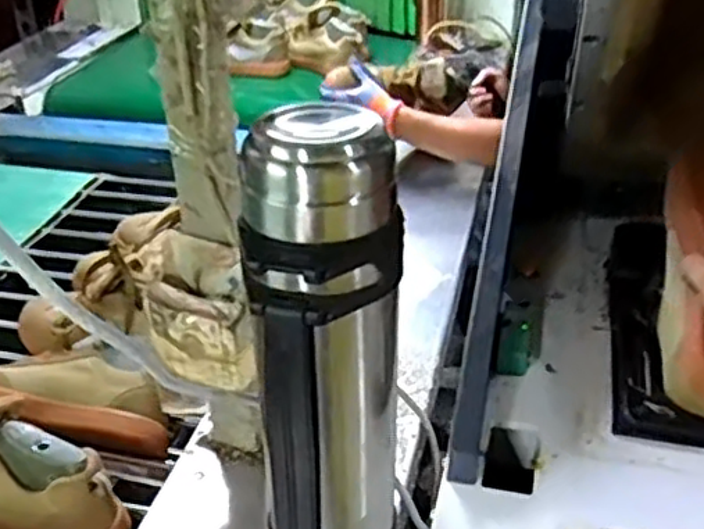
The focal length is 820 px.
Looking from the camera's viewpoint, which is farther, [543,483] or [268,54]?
[268,54]

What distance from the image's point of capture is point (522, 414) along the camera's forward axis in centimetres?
67.1

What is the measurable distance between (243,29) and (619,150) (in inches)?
50.52

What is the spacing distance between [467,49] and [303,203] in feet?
5.13

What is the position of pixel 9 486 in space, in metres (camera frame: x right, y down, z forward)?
(-0.320, 0.207, 0.734)

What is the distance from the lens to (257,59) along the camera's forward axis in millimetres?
1982

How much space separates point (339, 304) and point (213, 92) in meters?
0.23

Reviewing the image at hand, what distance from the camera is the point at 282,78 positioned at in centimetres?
201.2

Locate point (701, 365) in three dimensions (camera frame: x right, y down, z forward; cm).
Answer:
(26.5, 7.9, 62.7)

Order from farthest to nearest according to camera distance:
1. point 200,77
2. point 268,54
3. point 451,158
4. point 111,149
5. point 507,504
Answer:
point 268,54
point 111,149
point 451,158
point 200,77
point 507,504

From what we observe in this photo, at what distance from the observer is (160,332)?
72.7 cm

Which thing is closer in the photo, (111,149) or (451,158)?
(451,158)

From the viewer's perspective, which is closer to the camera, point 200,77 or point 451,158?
point 200,77

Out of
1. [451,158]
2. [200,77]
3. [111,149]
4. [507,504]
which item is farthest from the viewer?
[111,149]

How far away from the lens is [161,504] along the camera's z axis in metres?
0.76

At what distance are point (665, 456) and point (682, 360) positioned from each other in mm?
80

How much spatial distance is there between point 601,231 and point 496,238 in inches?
10.60

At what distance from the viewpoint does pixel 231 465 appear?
2.721ft

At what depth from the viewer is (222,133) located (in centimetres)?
67.4

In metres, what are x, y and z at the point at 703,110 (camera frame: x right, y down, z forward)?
(0.366, -0.158, 0.890)

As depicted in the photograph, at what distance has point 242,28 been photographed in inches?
76.99

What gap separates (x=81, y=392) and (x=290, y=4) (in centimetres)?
153.6

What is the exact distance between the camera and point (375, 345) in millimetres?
600
